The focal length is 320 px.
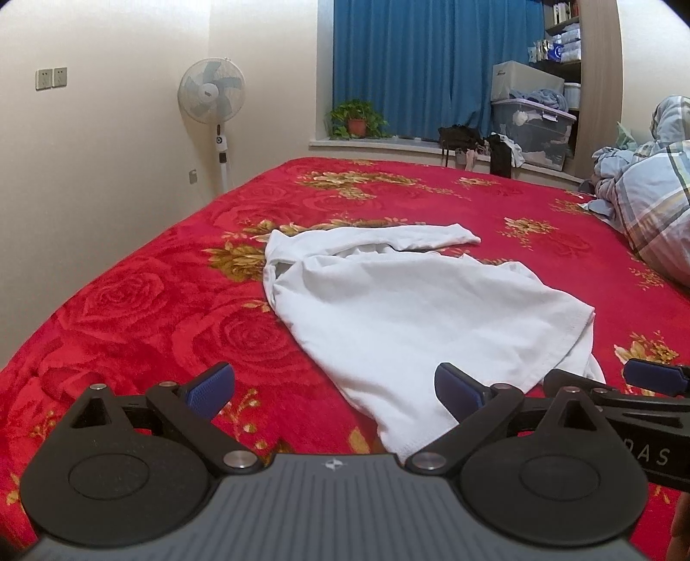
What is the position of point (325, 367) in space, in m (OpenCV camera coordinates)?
(-0.011, 0.075, 0.303)

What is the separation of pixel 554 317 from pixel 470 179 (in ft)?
3.966

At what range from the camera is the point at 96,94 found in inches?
37.92

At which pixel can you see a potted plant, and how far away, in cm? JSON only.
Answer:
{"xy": [355, 121], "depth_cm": 215.0}

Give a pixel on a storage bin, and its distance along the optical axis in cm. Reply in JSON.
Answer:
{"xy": [532, 129], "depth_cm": 171.2}

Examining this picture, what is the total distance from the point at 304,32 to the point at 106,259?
1806mm

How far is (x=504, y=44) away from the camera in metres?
1.834

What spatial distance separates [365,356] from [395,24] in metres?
2.794

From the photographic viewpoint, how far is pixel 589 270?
56.7cm

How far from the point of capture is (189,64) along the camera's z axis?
1553 mm

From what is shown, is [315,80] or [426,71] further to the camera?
[426,71]

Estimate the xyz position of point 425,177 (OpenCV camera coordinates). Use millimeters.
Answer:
(369, -458, 1245)

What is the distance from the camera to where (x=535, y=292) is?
0.336 metres

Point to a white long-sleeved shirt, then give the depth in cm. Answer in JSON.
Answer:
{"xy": [409, 310], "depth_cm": 36.9}

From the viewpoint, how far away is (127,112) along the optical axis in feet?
3.955

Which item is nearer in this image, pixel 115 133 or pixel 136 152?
pixel 115 133

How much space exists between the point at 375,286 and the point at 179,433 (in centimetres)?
34.0

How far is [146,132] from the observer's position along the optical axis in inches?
55.03

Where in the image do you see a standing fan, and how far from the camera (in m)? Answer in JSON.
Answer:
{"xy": [213, 99], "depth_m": 1.578}

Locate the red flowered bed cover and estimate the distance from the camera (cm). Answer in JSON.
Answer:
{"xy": [172, 302], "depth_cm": 40.7}

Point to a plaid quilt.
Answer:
[655,207]

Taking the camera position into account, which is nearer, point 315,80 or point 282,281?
point 282,281

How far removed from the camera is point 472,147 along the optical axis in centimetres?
186.8
